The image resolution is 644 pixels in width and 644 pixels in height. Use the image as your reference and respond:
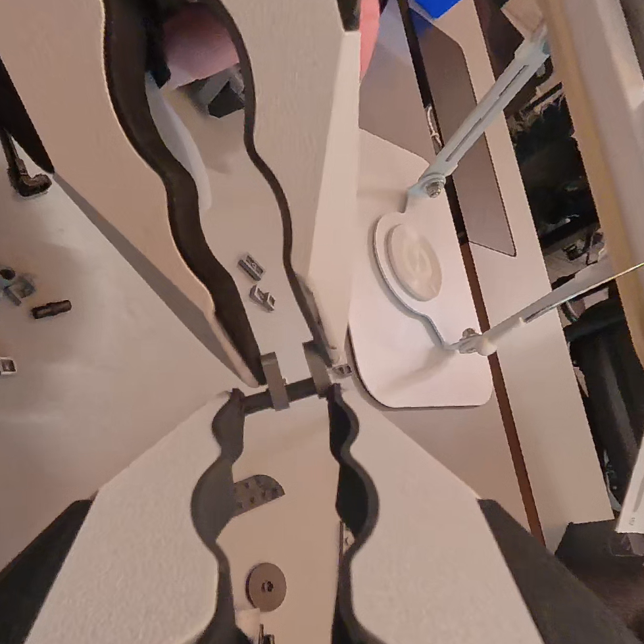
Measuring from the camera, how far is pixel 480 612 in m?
0.068

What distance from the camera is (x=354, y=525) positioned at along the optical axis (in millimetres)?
103

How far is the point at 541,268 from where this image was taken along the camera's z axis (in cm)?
63.8

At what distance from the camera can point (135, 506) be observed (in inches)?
3.31

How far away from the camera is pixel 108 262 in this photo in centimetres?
26.6

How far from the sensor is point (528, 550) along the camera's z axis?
0.080m

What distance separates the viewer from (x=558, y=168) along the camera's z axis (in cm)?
202.9

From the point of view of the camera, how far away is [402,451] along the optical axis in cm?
10.4

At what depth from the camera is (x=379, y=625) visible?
6.4 centimetres
